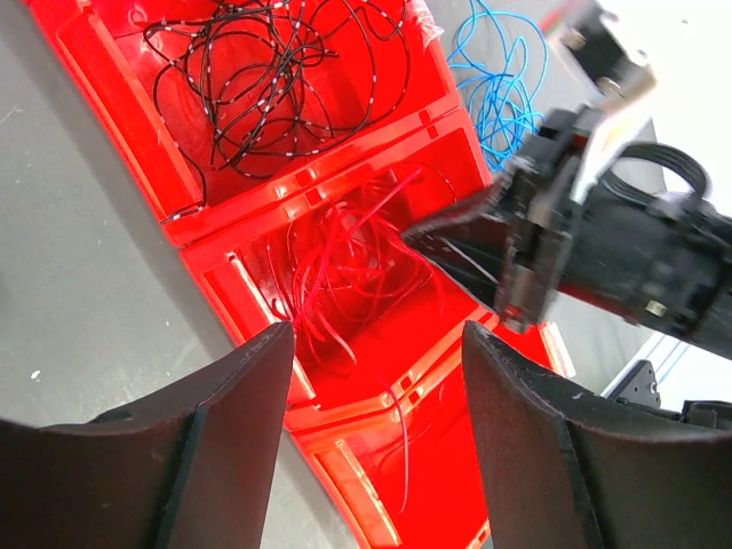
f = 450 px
With respect to the gripper, is the red tray seen at (232,262) located on the left or on the right? Answer: Pretty sure it's left.
By how much, and which way, is the red divided bin seen at (95,34) off to the side of the gripper, in m? Answer: 0.122 meters to the left or so.
How much more forward travel do the fingers need to be level with the red tray seen at (232,262), in m? Answer: 0.067 meters in the pointing direction.
distance from camera to the red divided bin seen at (95,34), in m? Answer: The camera is 0.192 meters from the red divided bin seen at (95,34).
